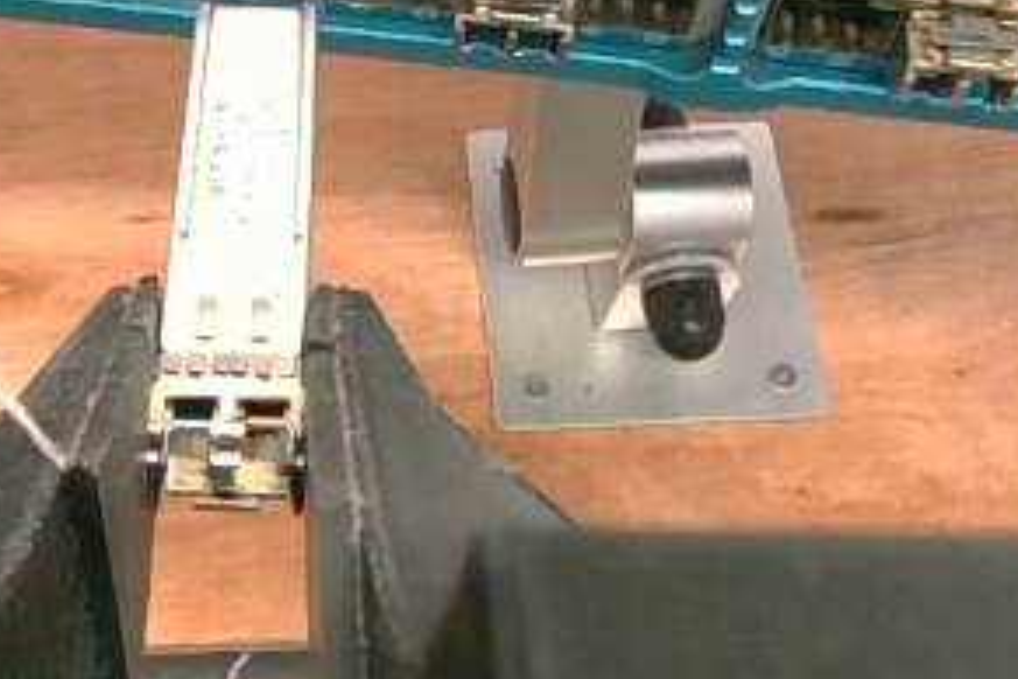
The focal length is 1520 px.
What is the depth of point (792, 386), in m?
0.455
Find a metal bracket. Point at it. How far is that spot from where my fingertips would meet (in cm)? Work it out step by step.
Where the fingertips would meet: pixel (230, 322), depth: about 14.9 cm
Metal bracket: pixel (610, 204), depth: about 40.5 cm
Ahead = object depth - fingertip depth = 40.5 - 14.9 = 25.6 cm
Right of the fingertips: about 8.8 cm
Down from the fingertips: about -0.1 cm
Total distance = sqrt(ahead^2 + right^2 + down^2) = sqrt(25.6^2 + 8.8^2 + (-0.1)^2) = 27.1 cm
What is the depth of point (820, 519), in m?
0.439
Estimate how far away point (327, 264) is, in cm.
47.4
